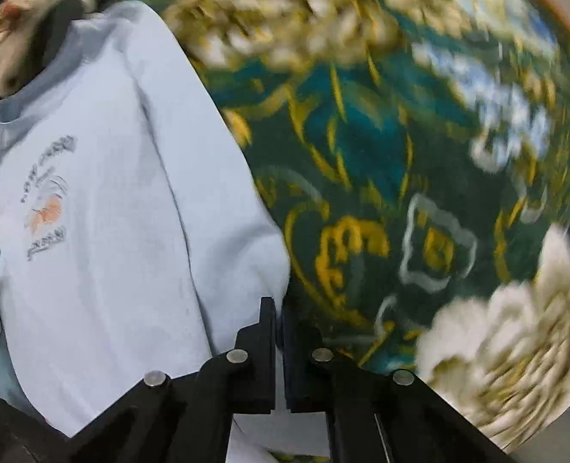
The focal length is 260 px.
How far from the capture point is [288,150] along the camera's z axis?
0.487ft

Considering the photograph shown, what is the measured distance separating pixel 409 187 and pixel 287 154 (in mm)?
73

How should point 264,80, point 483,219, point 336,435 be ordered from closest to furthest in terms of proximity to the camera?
point 336,435 < point 483,219 < point 264,80

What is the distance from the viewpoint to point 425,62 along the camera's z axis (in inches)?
5.60

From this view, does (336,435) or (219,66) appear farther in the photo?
(219,66)

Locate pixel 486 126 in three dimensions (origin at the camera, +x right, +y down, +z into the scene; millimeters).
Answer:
(143, -74, 133)

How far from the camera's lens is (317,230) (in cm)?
14.2

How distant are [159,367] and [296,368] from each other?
0.103m

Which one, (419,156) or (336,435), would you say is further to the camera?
(419,156)

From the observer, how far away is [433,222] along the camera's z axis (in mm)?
134

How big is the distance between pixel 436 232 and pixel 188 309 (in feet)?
0.489

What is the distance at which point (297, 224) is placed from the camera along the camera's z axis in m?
0.144

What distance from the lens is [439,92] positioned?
0.458 ft

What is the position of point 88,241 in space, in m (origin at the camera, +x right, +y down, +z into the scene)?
(-0.138, 0.006, 0.147)

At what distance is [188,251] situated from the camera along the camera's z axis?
14.5cm

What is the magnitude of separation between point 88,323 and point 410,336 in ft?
0.697

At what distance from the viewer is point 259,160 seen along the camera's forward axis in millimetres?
150

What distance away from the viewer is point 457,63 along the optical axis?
139 mm

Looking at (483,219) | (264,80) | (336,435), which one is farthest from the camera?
(264,80)

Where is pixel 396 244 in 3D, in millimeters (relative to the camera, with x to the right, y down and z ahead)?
(62, 7, 136)

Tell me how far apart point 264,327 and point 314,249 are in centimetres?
5.7

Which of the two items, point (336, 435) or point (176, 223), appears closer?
point (336, 435)

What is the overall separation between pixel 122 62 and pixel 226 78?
117 millimetres
